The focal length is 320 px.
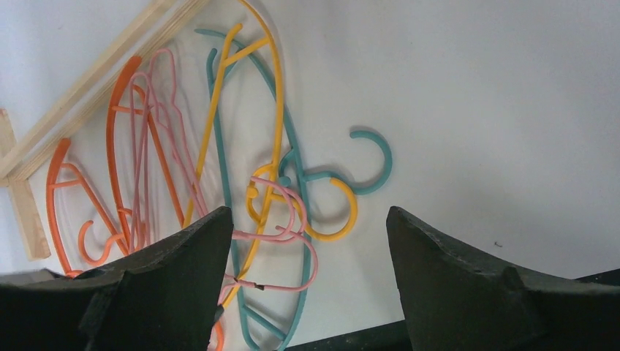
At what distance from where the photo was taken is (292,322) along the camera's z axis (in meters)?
0.310

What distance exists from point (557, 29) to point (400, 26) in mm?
119

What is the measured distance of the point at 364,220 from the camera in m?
0.291

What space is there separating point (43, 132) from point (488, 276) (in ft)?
1.934

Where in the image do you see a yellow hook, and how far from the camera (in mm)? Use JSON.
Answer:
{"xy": [354, 208], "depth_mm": 288}

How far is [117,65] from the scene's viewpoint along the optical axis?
40.9 centimetres

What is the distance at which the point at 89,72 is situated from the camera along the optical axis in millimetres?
410

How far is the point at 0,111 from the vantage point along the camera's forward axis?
1.726 ft

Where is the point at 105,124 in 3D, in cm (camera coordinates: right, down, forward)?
(-28.2, -7.0, 42.5)

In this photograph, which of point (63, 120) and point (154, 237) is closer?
point (154, 237)

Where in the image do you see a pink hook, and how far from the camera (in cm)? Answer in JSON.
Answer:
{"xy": [316, 262], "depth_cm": 30.1}

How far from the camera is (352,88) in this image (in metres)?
0.298

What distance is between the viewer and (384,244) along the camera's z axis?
0.284 meters

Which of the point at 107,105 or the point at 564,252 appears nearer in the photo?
the point at 564,252

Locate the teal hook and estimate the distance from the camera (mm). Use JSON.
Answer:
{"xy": [388, 158], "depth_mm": 284}

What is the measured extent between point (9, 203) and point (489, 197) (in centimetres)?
68.4

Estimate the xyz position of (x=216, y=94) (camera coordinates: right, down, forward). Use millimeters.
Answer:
(-106, -89, 344)

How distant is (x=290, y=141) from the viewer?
31.9 cm
